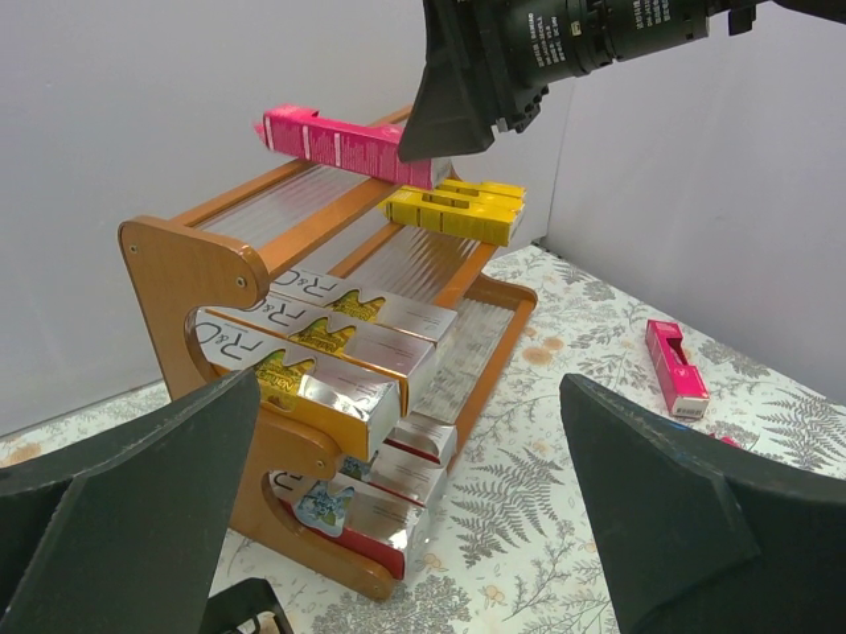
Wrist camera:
1. Which direction, left or right, aligns the end effector with the yellow toothpaste box seen at (348, 402)?
left
2. Which direction, left or right, aligns the end effector with the magenta carton seen at (295, 131)?
left
3. What forward distance along the gripper's axis separates the fingertips from the magenta carton seen at (295, 131), in centimeters?
30.2 centimeters
4. Please report the distance between the lens and the yellow toothpaste box seen at (348, 402). Measure in centimeters.
34.0 centimeters
